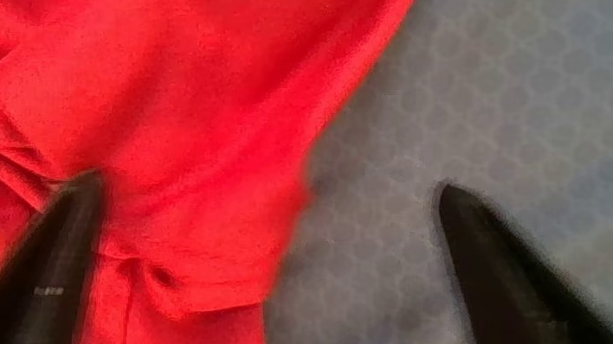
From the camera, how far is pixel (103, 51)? Approximately 10.6 cm.
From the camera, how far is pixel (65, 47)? Approximately 10.5 cm.
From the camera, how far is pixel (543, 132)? Approximately 14.8 cm.
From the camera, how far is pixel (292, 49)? Approximately 12.1 cm.
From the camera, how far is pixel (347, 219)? Approximately 14.9 cm.
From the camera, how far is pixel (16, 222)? Approximately 13.2 cm.
